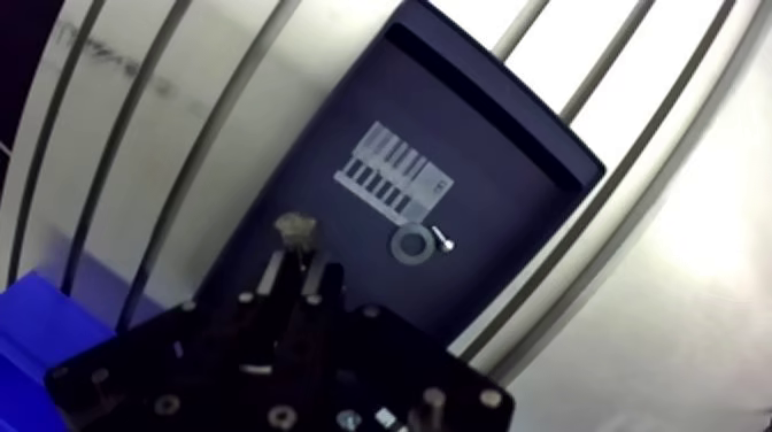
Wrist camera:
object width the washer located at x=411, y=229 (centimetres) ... 2
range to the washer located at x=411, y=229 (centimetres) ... 23
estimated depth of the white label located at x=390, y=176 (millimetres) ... 219
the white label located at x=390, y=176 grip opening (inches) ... 2
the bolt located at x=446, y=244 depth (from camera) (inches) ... 9
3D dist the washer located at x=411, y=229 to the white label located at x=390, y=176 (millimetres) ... 30
